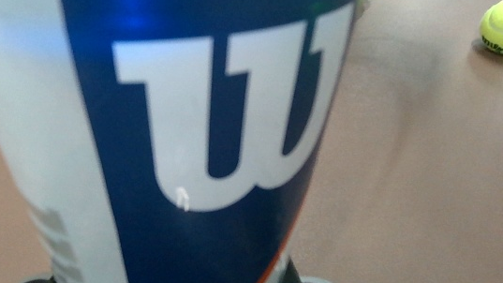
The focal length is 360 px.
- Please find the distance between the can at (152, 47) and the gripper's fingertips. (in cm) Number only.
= 14.3
